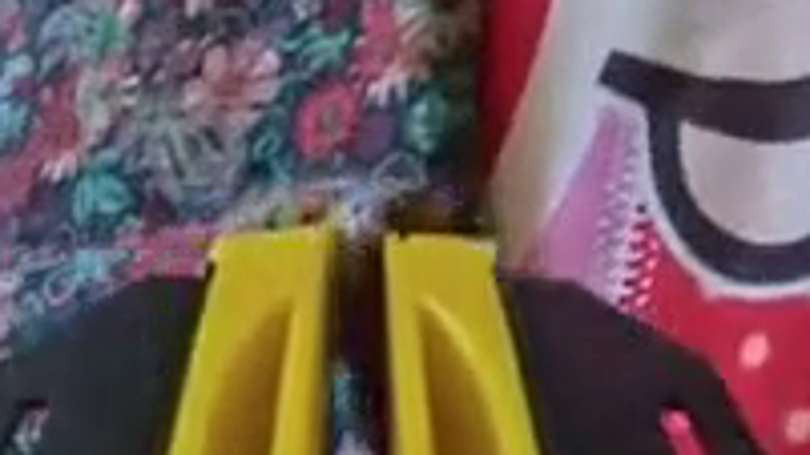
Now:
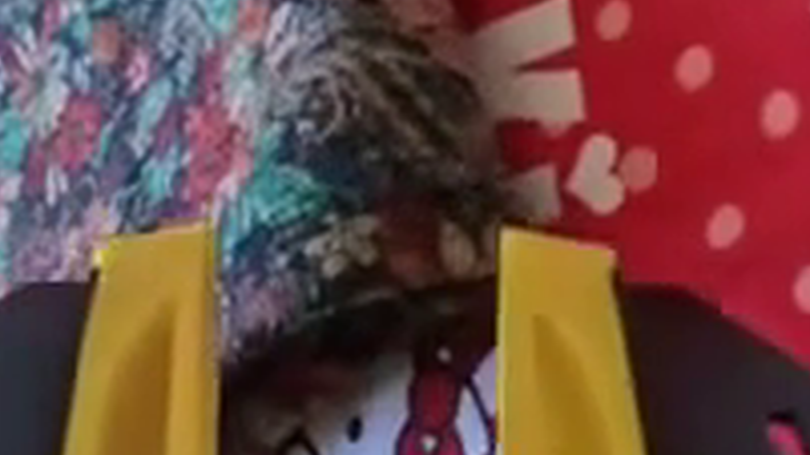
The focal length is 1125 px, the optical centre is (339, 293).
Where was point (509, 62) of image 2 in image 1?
out of view
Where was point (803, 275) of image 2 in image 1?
out of view
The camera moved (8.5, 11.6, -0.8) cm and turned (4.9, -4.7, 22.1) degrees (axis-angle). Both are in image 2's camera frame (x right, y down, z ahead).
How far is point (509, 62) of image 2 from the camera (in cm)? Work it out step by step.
Same point in image 1: out of view, so can't triangulate
Depth by eye ~ 20.0 cm
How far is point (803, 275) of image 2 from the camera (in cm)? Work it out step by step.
Same point in image 1: out of view, so can't triangulate
Depth by eye ~ 15.8 cm
